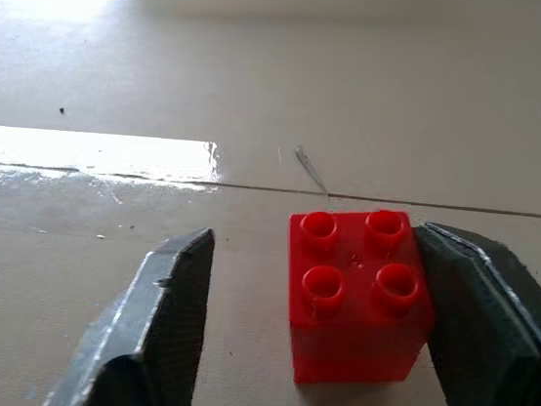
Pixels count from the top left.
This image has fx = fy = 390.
Camera-to-pixel x=127, y=113 range (m)?
Answer:
about 0.197 meters
Camera-to-pixel x=338, y=385 range (m)?
Answer:
about 0.107 meters
Camera-to-red cube @ x=359, y=294 range (m)?
Answer:
about 0.085 meters
Camera-to-pixel x=157, y=261 range (m)?
Answer:
about 0.077 meters
